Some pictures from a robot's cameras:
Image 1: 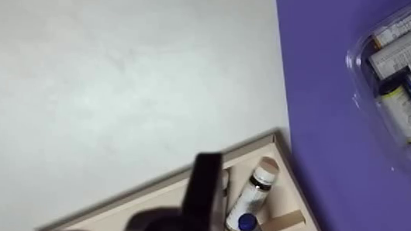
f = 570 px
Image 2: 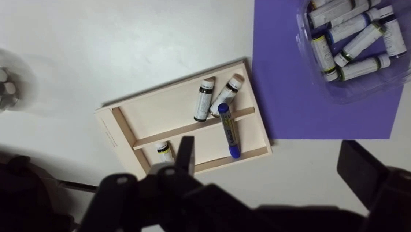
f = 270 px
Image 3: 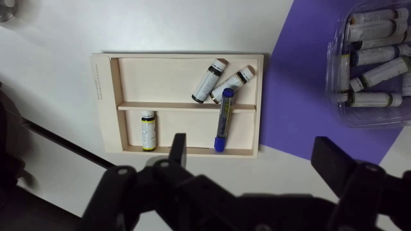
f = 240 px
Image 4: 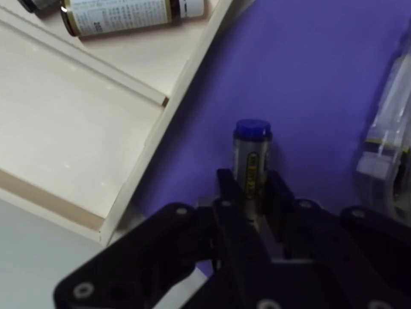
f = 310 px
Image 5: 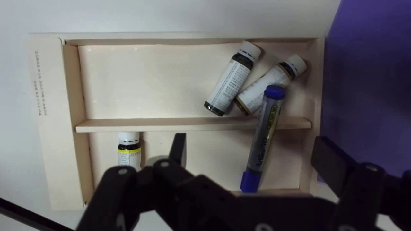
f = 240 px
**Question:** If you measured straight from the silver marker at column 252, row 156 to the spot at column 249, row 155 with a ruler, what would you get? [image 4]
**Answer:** 0.2 cm

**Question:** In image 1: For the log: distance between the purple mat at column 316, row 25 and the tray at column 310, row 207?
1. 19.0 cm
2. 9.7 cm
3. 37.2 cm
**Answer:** 1

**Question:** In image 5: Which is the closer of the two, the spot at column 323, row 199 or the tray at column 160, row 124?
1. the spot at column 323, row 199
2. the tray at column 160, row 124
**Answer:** 1

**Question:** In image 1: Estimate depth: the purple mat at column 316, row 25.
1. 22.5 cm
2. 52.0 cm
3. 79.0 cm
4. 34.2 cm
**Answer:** 2

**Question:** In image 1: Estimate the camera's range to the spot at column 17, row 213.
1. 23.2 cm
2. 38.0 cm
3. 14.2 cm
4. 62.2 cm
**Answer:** 4

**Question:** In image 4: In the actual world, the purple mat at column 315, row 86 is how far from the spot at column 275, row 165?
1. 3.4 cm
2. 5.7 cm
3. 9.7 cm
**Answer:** 2

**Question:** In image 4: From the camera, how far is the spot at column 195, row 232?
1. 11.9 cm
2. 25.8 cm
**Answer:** 1

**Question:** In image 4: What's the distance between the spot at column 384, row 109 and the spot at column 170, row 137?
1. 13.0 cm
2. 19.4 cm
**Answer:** 1

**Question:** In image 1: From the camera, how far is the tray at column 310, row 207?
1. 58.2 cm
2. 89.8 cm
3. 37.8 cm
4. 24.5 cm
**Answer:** 1

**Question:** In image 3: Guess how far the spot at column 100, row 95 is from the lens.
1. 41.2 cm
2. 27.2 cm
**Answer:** 1

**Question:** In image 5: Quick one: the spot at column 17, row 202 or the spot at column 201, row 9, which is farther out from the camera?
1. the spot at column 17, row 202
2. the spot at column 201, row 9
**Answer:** 1

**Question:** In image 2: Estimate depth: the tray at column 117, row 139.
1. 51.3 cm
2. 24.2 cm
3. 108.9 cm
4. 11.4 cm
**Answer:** 1

